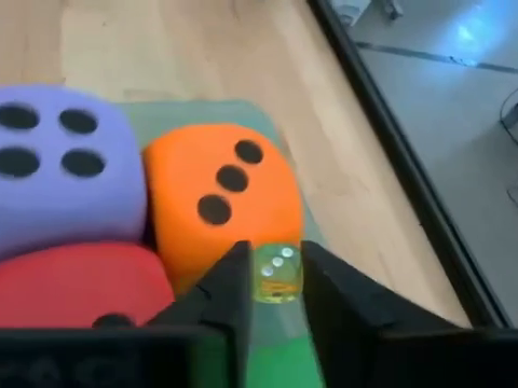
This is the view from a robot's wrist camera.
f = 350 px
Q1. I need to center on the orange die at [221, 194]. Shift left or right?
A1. left

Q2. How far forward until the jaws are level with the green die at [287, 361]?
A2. roughly 5.7 cm

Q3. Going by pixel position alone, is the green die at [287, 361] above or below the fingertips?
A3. below

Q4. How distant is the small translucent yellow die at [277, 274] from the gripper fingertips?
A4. roughly 1.5 cm

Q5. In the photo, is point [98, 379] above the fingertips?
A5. no

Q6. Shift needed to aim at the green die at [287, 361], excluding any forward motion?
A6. right by 1.6 cm, then down by 10.3 cm

